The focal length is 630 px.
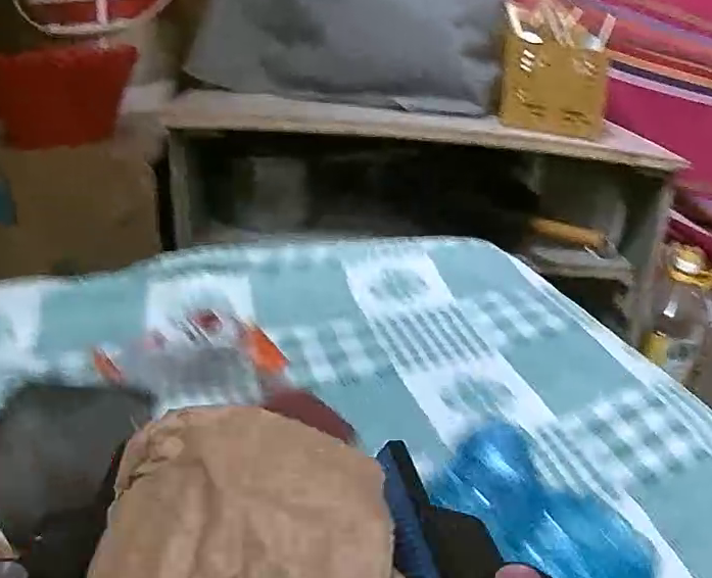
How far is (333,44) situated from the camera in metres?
0.888

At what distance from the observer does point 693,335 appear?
119.1 centimetres

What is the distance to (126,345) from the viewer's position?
0.401m

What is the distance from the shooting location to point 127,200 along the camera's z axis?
0.714m

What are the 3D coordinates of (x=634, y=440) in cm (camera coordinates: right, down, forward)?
(17.2, 8.9, 34.9)

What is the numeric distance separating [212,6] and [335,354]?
76.4cm

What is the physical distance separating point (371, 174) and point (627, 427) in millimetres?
852

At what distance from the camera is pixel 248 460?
88 millimetres

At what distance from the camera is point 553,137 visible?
850mm

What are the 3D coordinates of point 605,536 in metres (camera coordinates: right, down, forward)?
(0.106, 0.099, 0.231)

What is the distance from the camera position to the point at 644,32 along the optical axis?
110.5cm

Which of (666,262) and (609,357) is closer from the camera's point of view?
(609,357)

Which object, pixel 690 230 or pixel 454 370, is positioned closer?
pixel 454 370

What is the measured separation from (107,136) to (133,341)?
514 millimetres

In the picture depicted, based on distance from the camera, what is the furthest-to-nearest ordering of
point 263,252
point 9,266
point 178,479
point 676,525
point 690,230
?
point 690,230
point 9,266
point 263,252
point 676,525
point 178,479

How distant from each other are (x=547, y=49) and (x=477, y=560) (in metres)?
0.881

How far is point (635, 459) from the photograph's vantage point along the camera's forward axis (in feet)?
1.092

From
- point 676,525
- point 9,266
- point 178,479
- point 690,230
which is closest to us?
point 178,479

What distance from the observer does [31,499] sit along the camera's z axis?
0.218 meters

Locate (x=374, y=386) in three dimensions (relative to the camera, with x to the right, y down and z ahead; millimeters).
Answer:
(12, 60, 389)

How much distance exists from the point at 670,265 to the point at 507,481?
1100mm

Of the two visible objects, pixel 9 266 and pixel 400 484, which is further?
pixel 9 266

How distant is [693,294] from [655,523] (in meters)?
1.041
